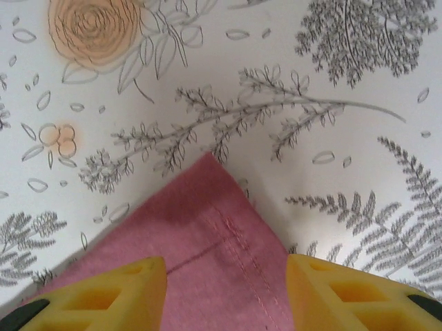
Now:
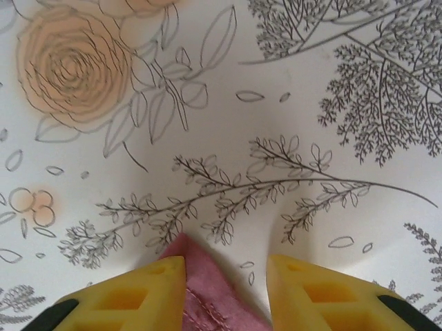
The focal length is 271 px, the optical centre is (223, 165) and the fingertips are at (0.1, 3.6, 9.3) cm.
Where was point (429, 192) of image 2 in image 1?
[397, 109]
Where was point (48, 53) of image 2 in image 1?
[73, 10]
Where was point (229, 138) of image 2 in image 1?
[222, 70]
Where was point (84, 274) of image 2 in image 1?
[100, 199]
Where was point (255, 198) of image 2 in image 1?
[246, 121]
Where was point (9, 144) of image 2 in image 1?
[40, 87]
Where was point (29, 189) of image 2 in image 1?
[55, 125]
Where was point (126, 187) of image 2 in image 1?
[136, 118]
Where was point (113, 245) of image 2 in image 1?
[125, 171]
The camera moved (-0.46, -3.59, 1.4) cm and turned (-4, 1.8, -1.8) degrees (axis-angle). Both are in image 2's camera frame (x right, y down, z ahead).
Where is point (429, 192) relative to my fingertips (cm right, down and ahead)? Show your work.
Same point in image 1: (397, 109)
Lens distortion: small
Corrected for the turn = (397, 109) rotated by (4, -1.8, 1.8) degrees = (390, 96)
Shift in y = 96 − 192 = -96 px
Pixels from centre = 96 − 165 = -69 px
Depth = (focal length × move down − pixels from centre × move ahead) ÷ shift = (271 × (-3.59) − (-69) × 1.4) ÷ (-96) = (-972.89 − (-96.6)) ÷ (-96) = -876.29 ÷ (-96) = 9.1 cm
Right of the camera ≈ 7.1 cm
Down from the camera ≈ 0.9 cm
From the fingertips = (right, down, depth) − fingertips = (7.1, 0.9, 9.1) − (0.1, 3.6, 9.3) = (7.0, -2.7, -0.2) cm
Would closing now pinch that exact spot? no
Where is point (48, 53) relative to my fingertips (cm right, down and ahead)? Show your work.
Same point in image 1: (73, 10)
Lens distortion: small
Corrected for the turn = (73, 10) rotated by (4, -1.8, 1.8) degrees = (60, -25)
Shift in y = -25 − 53 = -78 px
Pixels from centre = -25 − 165 = -190 px
Depth = (focal length × move down − pixels from centre × move ahead) ÷ shift = (271 × (-3.59) − (-190) × 1.4) ÷ (-78) = (-972.89 − (-266)) ÷ (-78) = -706.89 ÷ (-78) = 9.1 cm
Right of the camera = (x − centre x) × depth ÷ focal length = (48 − 223) × 9.1 ÷ 271 = -5.9 cm
Down from the camera = (y − centre y) × depth ÷ focal length = (53 − 165) × 9.1 ÷ 271 = -3.8 cm
From the fingertips = (right, down, depth) − fingertips = (-5.9, -3.8, 9.1) − (0.1, 3.6, 9.3) = (-6.0, -7.4, -0.2) cm
Would closing now pinch that exact spot? no
